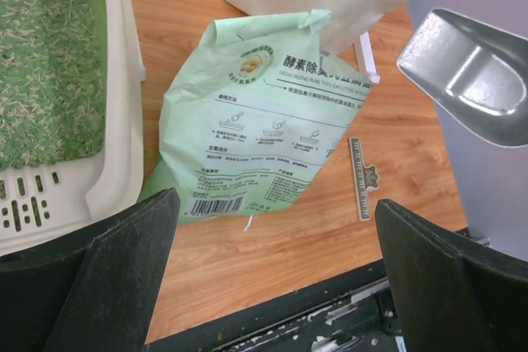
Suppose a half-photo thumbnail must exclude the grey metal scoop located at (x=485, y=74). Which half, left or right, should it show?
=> left
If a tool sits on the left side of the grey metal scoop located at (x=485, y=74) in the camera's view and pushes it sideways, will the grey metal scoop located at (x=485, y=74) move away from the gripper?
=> yes
